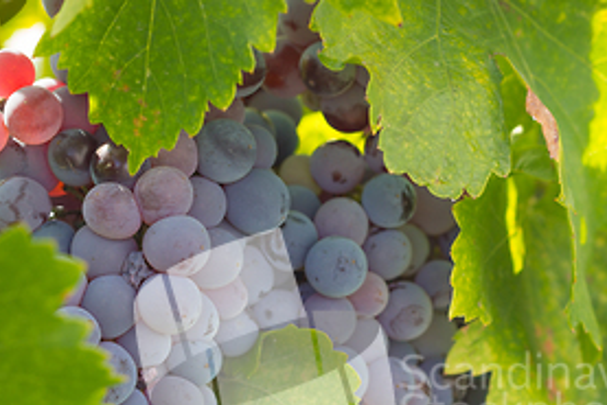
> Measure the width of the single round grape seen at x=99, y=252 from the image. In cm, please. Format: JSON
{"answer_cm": 1.3}
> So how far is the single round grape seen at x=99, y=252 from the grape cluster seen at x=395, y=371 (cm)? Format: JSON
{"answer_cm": 8.3}
